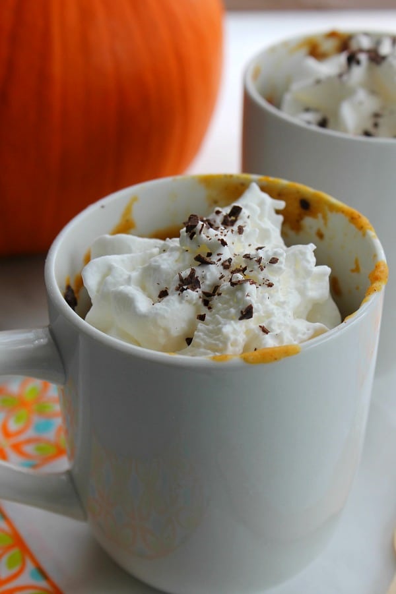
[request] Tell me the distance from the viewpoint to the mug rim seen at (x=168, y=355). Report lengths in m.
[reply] 0.277 meters.
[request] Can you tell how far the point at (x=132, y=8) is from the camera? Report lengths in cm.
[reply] 44.3 centimeters.
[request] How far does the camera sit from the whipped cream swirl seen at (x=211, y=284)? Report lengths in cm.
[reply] 30.9 centimeters.
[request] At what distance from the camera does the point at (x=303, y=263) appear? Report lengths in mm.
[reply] 313 millimeters.
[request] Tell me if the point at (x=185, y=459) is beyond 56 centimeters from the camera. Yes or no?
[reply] No.
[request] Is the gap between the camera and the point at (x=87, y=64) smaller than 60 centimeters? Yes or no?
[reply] Yes.
